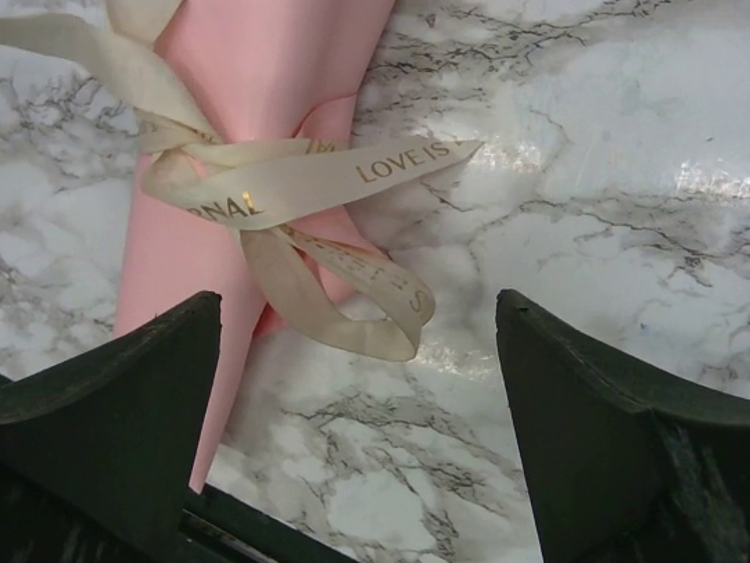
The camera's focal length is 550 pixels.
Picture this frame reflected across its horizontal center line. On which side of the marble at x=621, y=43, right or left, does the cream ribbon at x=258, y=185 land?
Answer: left
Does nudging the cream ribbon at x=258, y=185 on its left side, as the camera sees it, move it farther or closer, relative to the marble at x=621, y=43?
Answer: closer
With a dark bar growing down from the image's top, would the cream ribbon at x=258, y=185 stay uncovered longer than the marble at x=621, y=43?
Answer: yes
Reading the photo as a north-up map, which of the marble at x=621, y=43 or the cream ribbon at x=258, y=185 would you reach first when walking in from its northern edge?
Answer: the marble
